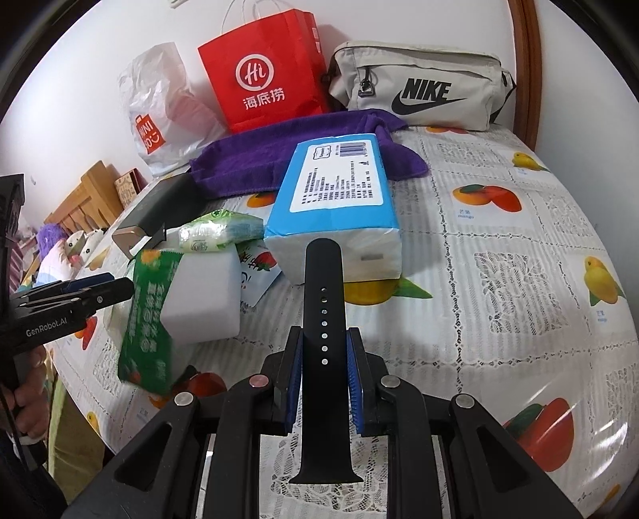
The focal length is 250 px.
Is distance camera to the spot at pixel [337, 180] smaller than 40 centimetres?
yes
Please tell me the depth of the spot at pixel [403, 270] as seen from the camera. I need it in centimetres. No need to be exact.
19 centimetres
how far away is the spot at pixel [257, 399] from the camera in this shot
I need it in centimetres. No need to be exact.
7 centimetres
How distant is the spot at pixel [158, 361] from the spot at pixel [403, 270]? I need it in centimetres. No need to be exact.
20 centimetres
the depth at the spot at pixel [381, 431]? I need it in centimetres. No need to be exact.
6 centimetres
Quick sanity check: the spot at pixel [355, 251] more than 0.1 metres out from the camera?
yes
